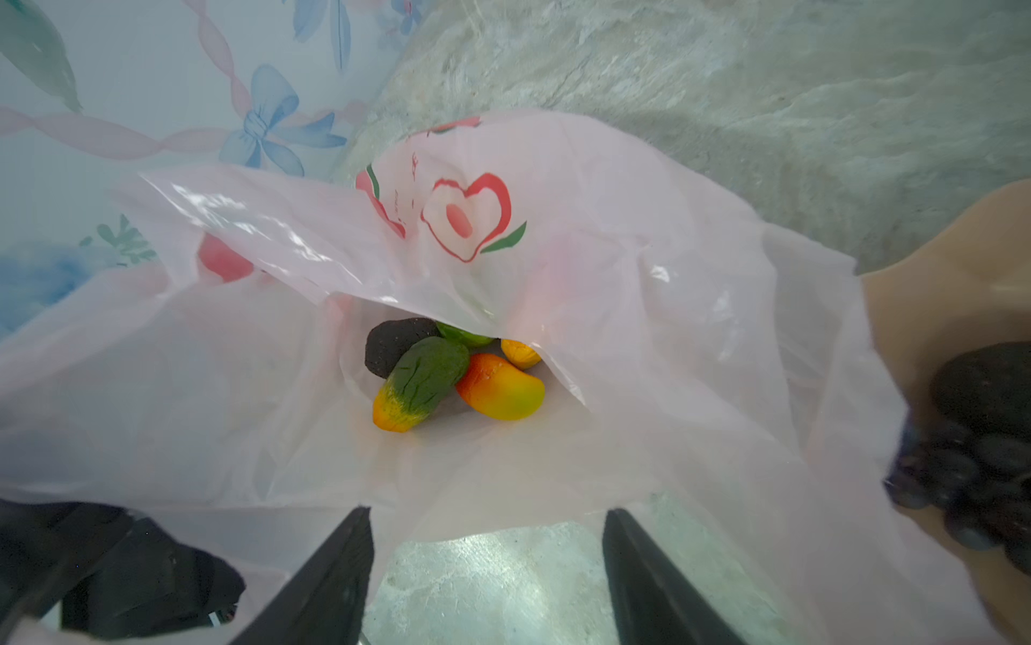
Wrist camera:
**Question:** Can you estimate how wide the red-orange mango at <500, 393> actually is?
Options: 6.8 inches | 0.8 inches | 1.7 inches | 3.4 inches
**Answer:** 1.7 inches

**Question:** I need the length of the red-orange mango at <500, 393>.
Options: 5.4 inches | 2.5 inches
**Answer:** 2.5 inches

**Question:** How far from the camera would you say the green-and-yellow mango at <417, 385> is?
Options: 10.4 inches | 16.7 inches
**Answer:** 10.4 inches

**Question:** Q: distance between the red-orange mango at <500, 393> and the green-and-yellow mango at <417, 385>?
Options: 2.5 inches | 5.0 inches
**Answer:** 2.5 inches

